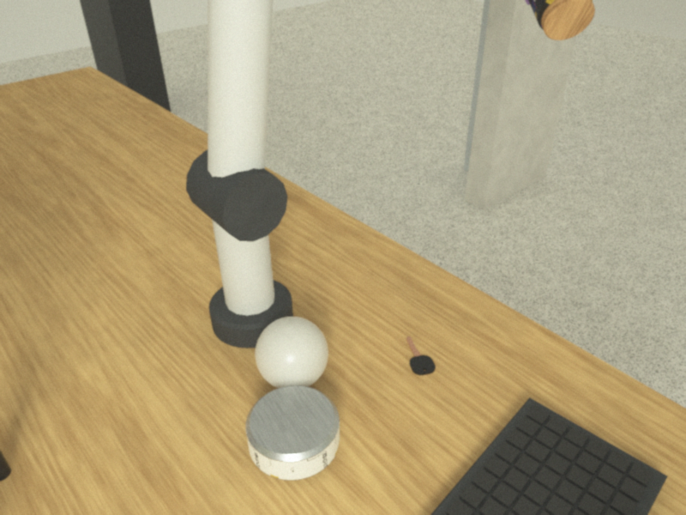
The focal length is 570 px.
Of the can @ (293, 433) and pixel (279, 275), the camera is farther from pixel (279, 275).
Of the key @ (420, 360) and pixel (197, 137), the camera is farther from pixel (197, 137).
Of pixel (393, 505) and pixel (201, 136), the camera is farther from pixel (201, 136).
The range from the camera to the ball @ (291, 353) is 55 cm.
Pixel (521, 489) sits 48 cm from the camera.
